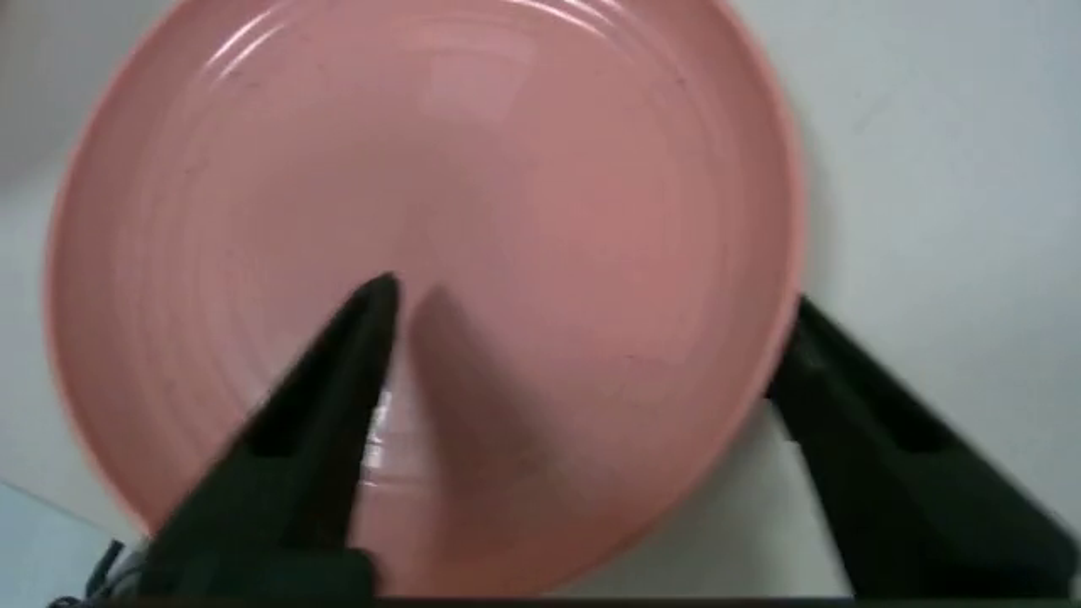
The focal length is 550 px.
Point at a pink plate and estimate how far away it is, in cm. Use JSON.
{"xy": [456, 220], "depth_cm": 14.1}
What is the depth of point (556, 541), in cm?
11.8
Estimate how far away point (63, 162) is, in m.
0.162
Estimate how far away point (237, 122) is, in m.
0.148
